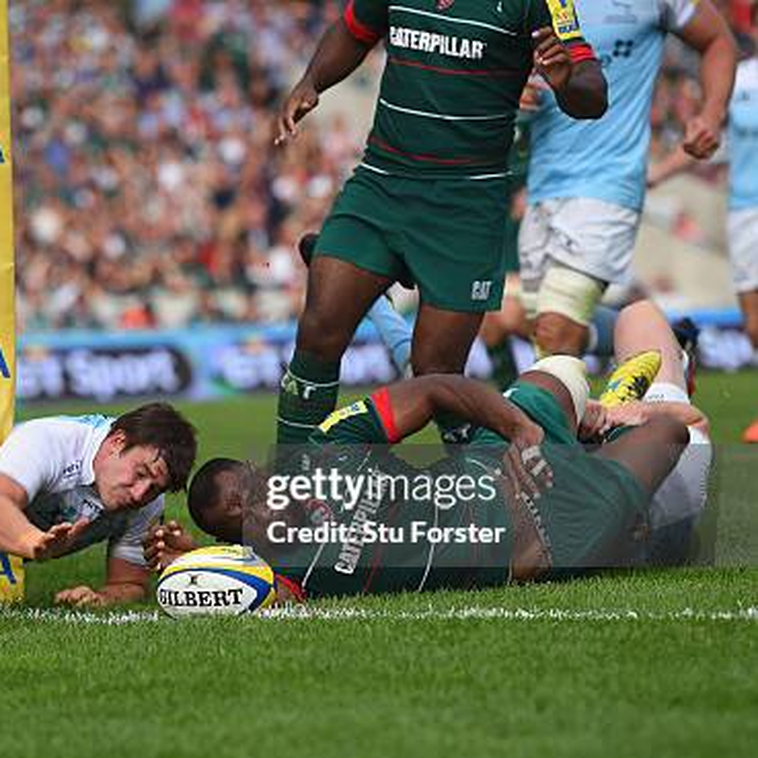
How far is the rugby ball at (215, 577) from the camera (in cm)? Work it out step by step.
Edge pixels: (155, 583), (275, 577)
True span ≈ 40.0 cm
Apparent span = √((275 − 155)² + (583 − 577)²) = 120 px
Focal length ≈ 3970 px
Distance from the camera = focal length × true span / apparent span = 3970 × 40.0 / 120 = 1323.3 cm
